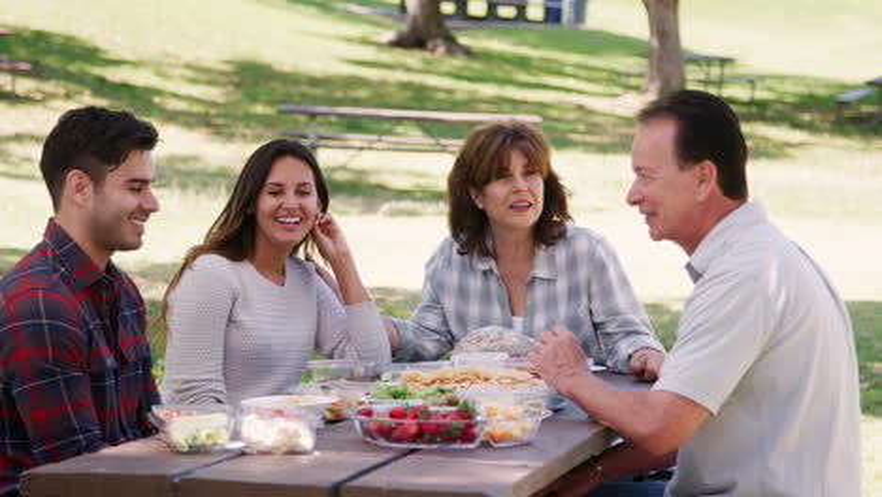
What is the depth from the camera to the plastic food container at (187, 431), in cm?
316.4
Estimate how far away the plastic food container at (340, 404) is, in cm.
374.2
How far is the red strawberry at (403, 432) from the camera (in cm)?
320.1
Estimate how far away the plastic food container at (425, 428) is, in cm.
320.7
